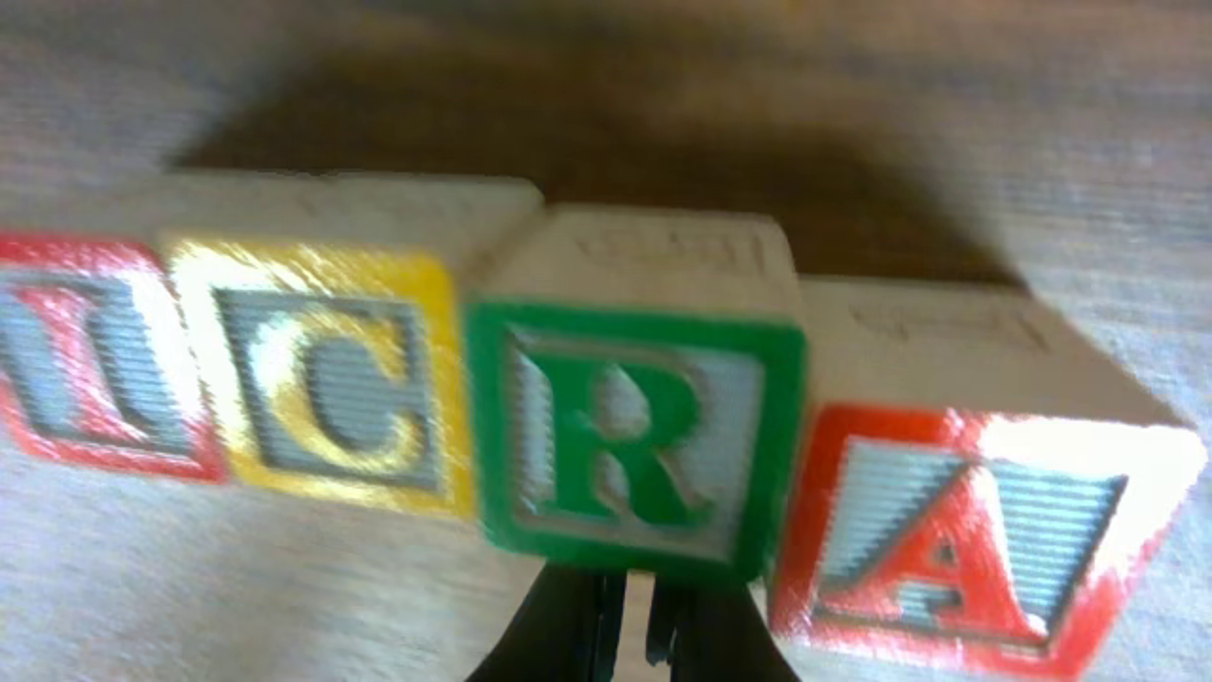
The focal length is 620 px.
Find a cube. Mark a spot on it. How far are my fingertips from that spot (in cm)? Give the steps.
Where the fingertips would meet: at (599, 564), depth ≈ 9.5 cm
Cube: at (637, 343), depth ≈ 5.3 cm
Ahead = object depth - fingertip depth = 5.3 - 9.5 = -4.2 cm
Right of the fingertips ≈ 0.3 cm
Down from the fingertips ≈ -3.4 cm
Straight-line distance = √(ahead² + right² + down²) = √((-4.2)² + 0.3² + (-3.4)²) = 5.4 cm
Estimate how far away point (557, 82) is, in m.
0.07
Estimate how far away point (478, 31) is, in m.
0.07
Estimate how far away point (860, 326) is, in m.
0.07
